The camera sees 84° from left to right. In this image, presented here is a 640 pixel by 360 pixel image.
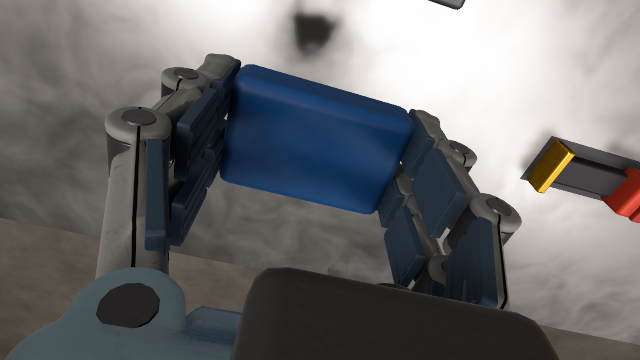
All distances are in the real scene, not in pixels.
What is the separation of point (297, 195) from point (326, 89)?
0.047 m

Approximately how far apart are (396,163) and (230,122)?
0.227 ft

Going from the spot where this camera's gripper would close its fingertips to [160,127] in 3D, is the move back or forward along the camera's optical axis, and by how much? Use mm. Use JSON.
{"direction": "back", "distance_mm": 61}

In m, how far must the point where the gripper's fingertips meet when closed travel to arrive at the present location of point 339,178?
0.016

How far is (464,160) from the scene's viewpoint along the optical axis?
4.95 inches

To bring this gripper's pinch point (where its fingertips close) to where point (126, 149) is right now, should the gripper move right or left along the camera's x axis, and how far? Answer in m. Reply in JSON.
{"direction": "left", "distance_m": 0.044}

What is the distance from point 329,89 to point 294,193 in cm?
4.7

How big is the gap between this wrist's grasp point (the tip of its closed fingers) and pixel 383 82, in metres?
0.157

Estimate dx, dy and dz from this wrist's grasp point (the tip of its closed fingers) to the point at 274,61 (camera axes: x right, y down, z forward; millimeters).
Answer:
(-32, -79, 124)

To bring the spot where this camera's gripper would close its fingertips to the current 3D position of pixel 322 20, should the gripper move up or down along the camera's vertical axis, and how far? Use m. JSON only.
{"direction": "up", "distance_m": 0.103}

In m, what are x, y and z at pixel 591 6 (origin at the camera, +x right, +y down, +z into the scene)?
(0.190, -0.121, 0.249)

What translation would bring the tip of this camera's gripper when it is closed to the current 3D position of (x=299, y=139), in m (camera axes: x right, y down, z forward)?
(-0.005, -0.004, -0.008)

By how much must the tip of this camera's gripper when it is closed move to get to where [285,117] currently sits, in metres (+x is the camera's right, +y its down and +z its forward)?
(-0.010, -0.012, -0.013)

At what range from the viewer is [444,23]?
0.256 m

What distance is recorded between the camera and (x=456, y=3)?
24.0 cm

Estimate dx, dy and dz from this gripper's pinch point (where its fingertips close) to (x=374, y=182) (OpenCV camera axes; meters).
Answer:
(0.026, 0.013, 0.004)

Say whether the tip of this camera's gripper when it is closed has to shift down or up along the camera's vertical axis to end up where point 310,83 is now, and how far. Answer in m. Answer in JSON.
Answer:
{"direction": "up", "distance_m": 0.027}

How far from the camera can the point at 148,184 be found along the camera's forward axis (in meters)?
0.072

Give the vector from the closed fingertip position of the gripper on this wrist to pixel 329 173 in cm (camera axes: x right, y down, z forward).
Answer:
(0.7, 0.9, 0.1)

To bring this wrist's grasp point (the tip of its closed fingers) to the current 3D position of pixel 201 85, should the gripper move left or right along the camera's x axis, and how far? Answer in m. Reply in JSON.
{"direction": "left", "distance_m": 0.035}
